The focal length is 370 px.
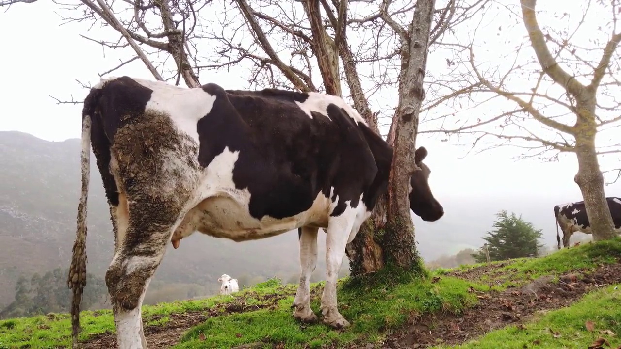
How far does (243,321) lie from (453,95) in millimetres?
7366

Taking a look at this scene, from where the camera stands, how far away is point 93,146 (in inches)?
156

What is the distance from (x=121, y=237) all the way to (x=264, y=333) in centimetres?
208

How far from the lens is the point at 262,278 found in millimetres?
36438

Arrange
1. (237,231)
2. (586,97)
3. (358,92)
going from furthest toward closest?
1. (586,97)
2. (358,92)
3. (237,231)

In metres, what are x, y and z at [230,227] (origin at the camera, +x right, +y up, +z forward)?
(-0.94, -0.62, 4.33)

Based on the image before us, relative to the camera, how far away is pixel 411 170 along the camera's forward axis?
20.5 feet

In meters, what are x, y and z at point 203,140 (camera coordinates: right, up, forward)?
(-1.14, 0.37, 3.93)

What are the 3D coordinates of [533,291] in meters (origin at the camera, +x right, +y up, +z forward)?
(3.54, -1.85, 5.83)

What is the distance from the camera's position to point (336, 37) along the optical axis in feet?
24.2

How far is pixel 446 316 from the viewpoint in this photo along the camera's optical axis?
487 centimetres

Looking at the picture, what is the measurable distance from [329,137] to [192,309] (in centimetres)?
506

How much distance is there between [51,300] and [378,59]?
37884 mm

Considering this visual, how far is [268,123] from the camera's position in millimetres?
4527

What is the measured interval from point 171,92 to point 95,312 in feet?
23.6

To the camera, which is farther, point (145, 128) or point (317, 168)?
point (317, 168)

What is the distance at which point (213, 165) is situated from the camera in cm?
393

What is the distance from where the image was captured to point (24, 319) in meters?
8.23

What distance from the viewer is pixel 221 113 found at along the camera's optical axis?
13.6 feet

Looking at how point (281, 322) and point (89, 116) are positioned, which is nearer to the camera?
point (89, 116)

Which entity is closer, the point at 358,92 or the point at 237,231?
the point at 237,231

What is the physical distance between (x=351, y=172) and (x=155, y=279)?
73214mm

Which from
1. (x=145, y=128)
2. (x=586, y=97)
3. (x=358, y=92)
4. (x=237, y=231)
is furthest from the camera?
(x=586, y=97)
